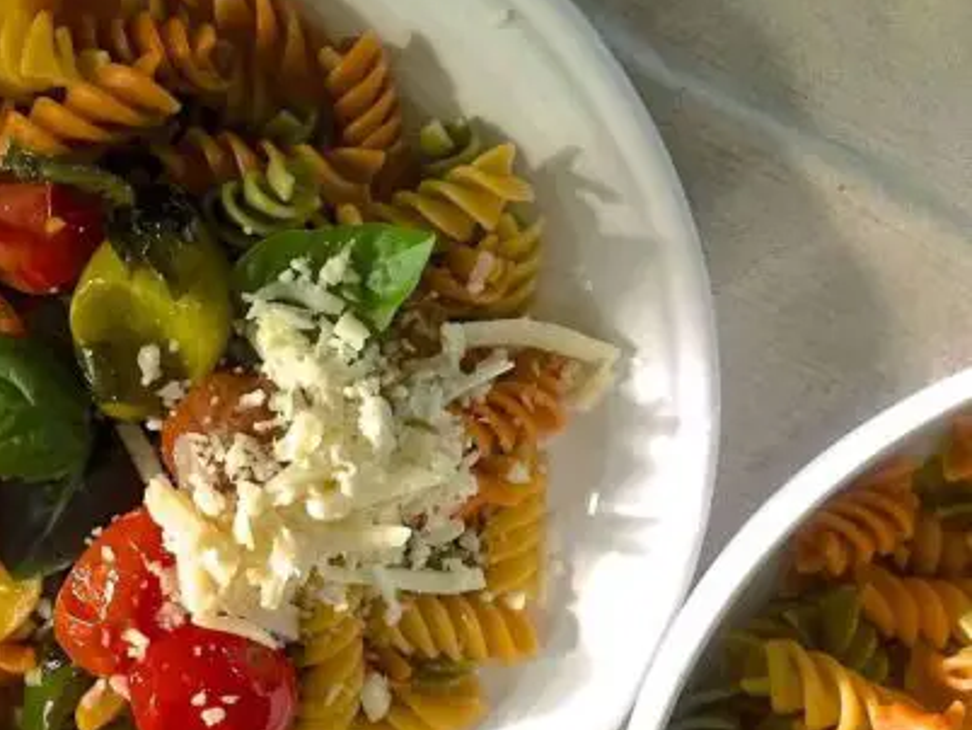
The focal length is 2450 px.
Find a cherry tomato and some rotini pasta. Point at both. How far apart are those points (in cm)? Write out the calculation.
Cherry tomato: at (114, 593), depth: about 43.7 cm
Rotini pasta: at (859, 523), depth: about 43.1 cm
Offset across the image: about 13.2 cm
Depth offset = 43.7 - 43.1 = 0.6 cm
Total distance = sqrt(offset across the image^2 + depth offset^2) = sqrt(13.2^2 + 0.6^2) = 13.2 cm
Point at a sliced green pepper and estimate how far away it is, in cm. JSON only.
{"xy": [151, 322], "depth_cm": 42.4}
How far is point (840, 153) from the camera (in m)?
0.454
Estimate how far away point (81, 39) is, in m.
0.430
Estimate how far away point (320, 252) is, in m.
0.421
